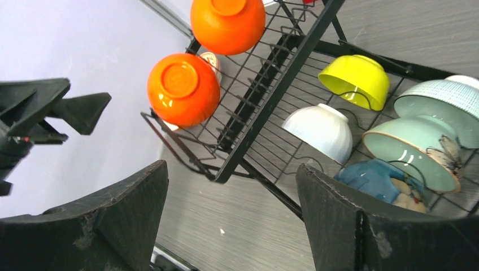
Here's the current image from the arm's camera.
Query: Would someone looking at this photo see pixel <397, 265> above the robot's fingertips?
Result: no
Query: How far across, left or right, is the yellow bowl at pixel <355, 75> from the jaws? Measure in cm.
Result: 17.4 centimetres right
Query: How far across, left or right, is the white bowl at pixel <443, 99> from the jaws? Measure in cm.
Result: 23.6 centimetres right
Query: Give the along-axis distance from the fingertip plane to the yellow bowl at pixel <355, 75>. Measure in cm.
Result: approx. 21.0 centimetres
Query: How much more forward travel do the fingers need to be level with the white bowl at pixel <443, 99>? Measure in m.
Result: approx. 0.125 metres
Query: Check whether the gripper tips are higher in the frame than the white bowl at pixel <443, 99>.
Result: no
